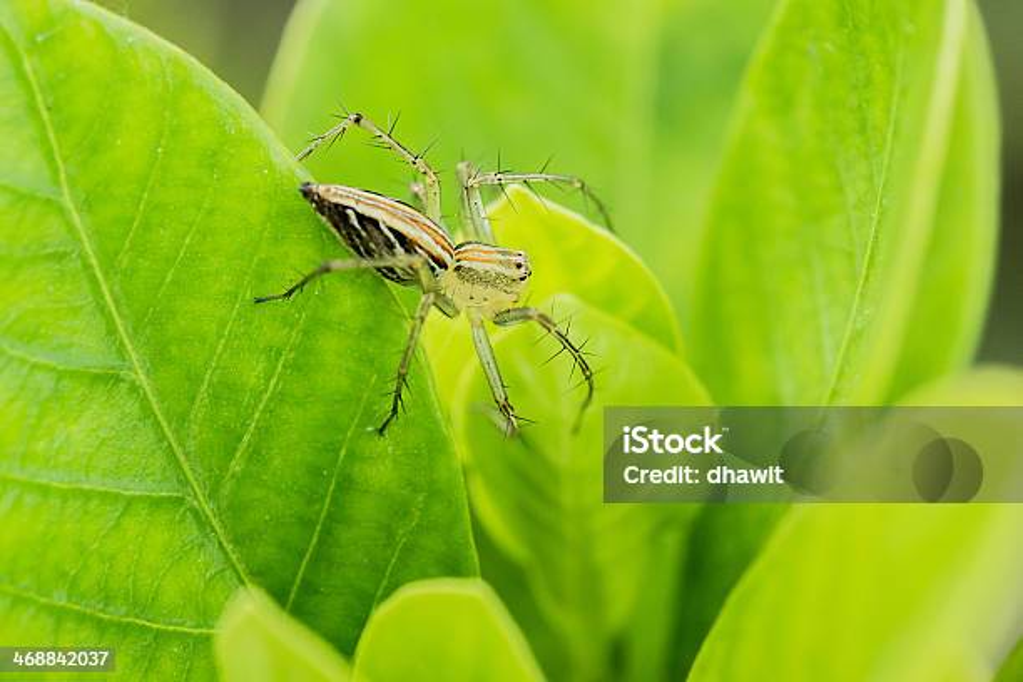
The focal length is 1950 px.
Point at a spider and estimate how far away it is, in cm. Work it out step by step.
Position in the image: (437, 258)
Edges: (310, 144), (590, 402)
Apparent size = √((590 − 310)² + (402 − 144)²) = 381 px
Real size ≈ 1.8 cm
Depth = focal length × real size ÷ apparent size = 1950 × 1.8 ÷ 381 = 9.2 cm
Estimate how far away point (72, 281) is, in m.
0.073
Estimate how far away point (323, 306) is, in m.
0.075
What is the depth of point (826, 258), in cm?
8.3
